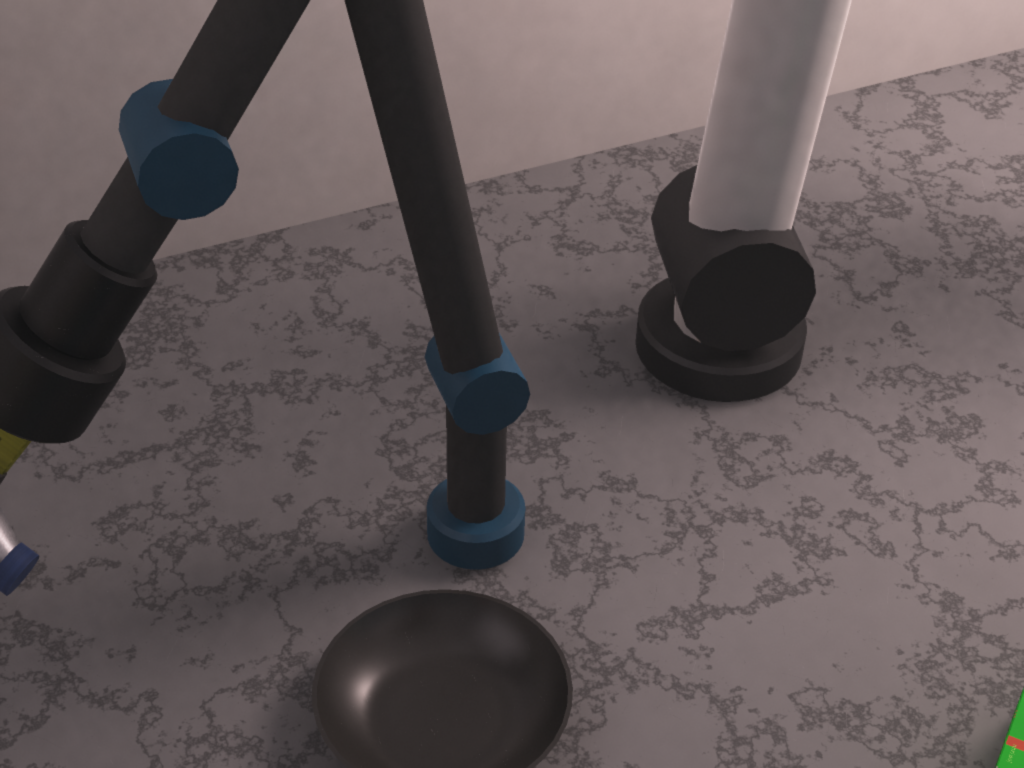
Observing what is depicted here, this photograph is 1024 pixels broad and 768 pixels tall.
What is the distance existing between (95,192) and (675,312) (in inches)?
19.02

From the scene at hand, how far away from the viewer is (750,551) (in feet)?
3.690

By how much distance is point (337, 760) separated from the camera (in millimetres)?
986

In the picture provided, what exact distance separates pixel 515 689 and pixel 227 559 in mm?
231

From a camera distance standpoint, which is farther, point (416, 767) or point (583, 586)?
point (583, 586)

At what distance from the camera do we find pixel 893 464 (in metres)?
1.194

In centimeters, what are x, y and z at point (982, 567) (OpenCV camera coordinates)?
(33.1, 12.9, 111.8)

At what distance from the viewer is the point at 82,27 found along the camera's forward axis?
1209mm

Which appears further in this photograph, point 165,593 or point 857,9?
point 857,9

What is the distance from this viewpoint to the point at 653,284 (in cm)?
135.5

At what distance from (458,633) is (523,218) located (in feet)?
1.611

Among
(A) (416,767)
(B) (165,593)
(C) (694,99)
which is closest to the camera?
(A) (416,767)

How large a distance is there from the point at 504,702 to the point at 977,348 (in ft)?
1.743

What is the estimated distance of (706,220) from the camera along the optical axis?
1.177 m

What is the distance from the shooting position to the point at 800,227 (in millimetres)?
1422

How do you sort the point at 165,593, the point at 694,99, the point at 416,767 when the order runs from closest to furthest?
the point at 416,767
the point at 165,593
the point at 694,99

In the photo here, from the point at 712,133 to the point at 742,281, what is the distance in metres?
0.112

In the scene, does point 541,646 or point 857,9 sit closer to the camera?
point 541,646

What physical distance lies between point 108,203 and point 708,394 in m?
0.546

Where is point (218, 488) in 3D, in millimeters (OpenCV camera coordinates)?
(-215, 76, 1162)

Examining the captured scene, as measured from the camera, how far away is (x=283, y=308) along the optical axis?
1321 mm

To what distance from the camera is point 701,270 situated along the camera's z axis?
1.162m

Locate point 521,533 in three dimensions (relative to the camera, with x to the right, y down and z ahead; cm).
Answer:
(0.7, 10.4, 110.9)
